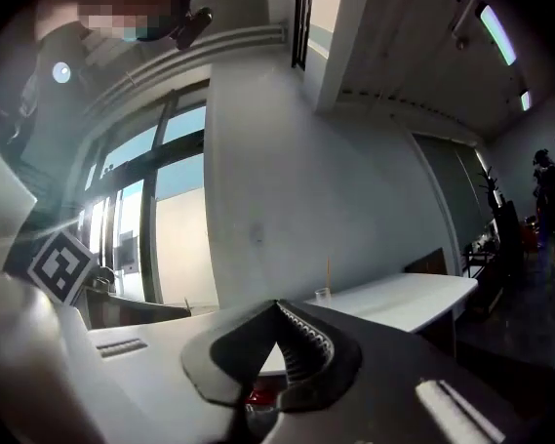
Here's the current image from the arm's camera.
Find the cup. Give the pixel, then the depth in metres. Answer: (322, 296), 0.53 m
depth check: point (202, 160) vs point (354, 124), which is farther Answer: Point (202, 160).
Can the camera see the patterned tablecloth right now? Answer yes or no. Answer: No.
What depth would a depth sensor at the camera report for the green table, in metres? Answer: Not in view.
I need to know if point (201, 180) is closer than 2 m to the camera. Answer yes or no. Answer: Yes.
